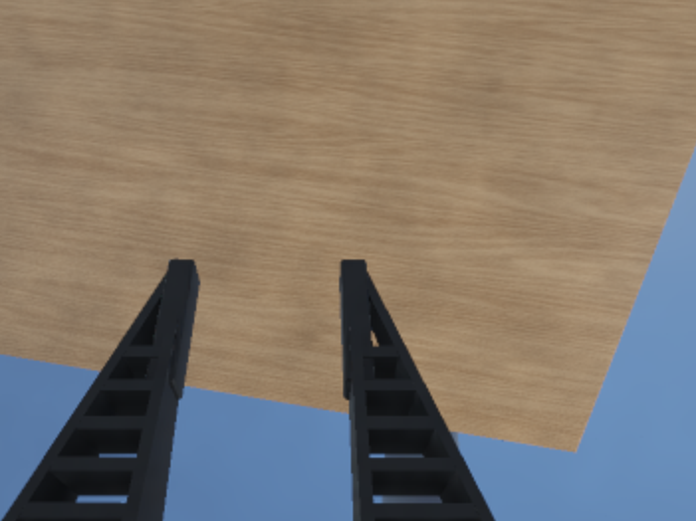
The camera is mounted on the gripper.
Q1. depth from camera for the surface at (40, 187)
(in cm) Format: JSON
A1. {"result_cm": 41.3}

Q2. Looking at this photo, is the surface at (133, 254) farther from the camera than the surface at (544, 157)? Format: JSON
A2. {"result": true}

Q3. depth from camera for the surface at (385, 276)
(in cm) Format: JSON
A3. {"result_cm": 41.9}

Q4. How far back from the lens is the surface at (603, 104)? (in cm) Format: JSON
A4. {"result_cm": 34.4}

